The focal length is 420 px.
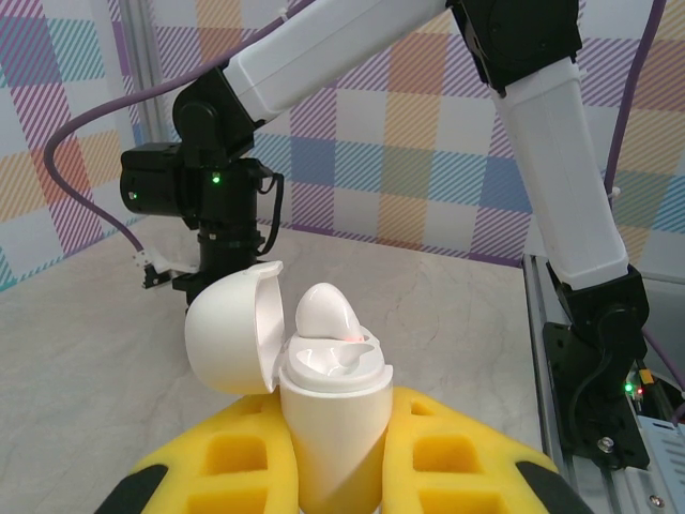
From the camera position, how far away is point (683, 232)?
0.644 meters

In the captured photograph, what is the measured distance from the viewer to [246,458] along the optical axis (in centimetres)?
7.0

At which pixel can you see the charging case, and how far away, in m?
[330, 423], 0.067 m

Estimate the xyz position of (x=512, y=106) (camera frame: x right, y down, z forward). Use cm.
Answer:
(13.1, -11.3, 31.1)

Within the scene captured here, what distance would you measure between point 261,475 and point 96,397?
1.462 ft

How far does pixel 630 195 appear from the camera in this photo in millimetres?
644

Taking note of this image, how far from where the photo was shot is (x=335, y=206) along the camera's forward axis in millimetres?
814

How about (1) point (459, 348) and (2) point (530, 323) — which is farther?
(2) point (530, 323)

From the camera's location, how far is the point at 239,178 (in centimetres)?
38.7

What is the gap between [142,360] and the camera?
0.471 meters

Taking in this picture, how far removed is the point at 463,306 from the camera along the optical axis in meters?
0.585

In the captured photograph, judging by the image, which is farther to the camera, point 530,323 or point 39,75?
point 39,75

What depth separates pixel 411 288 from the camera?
0.625 metres

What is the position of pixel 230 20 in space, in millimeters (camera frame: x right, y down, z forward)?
(-184, -412, 724)

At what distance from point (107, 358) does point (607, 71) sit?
0.754 metres

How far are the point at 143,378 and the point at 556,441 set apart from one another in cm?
41.7

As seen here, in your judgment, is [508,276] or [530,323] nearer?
[530,323]

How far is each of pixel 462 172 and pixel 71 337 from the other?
622mm
